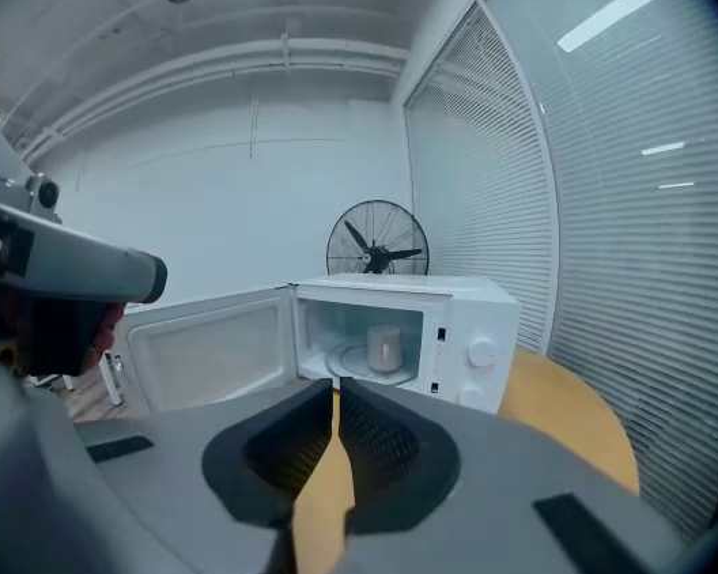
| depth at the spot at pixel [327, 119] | 1.58 metres. |
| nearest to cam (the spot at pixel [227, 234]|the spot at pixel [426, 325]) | The spot at pixel [426, 325]. |
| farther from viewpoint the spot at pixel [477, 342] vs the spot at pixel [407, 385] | The spot at pixel [407, 385]. |
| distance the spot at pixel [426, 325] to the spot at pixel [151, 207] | 2.42 metres. |
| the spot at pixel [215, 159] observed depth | 1.41 metres. |
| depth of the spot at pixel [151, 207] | 1.30 metres. |
